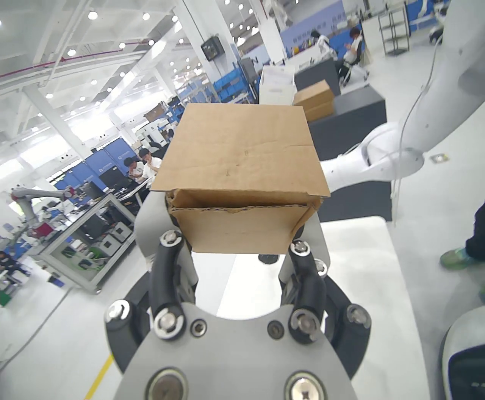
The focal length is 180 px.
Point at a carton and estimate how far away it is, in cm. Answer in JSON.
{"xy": [238, 182], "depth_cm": 8.5}
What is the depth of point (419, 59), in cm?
335.7
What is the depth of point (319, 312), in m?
0.064
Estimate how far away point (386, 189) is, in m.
1.173
